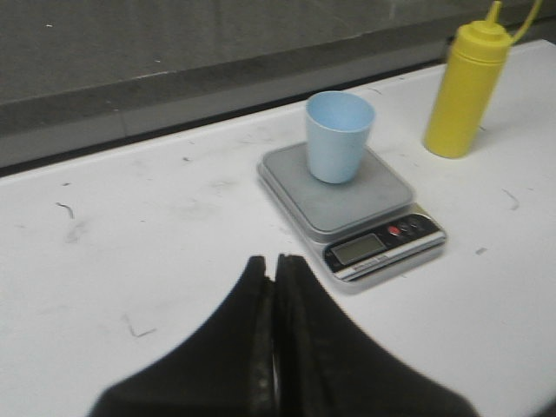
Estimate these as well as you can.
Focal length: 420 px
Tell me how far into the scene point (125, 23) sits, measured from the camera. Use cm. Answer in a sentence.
In camera coordinates, point (125, 23) has a depth of 63.8 centimeters.

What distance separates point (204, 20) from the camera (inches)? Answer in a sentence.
Point (204, 20) has a depth from the camera of 26.0 inches.

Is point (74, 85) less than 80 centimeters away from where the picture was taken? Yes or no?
Yes

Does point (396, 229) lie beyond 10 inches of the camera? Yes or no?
Yes

